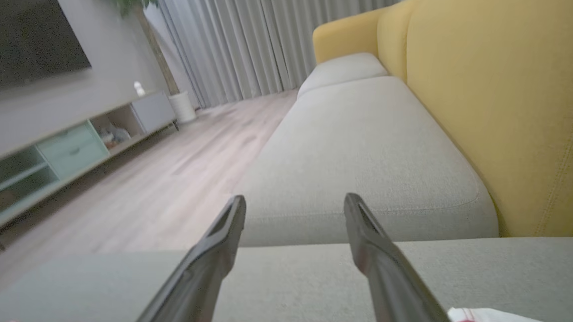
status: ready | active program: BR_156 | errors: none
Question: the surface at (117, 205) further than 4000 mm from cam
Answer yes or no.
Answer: no

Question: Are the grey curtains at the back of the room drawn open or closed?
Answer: closed

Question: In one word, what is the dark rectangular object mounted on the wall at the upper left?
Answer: television

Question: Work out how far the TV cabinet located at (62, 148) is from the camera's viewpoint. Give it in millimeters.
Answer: 1790 mm

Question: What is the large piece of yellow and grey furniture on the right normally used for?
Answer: sitting on

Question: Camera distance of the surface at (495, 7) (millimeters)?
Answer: 446 mm

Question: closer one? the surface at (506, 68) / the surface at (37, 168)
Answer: the surface at (506, 68)

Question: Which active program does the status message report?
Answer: BR_156

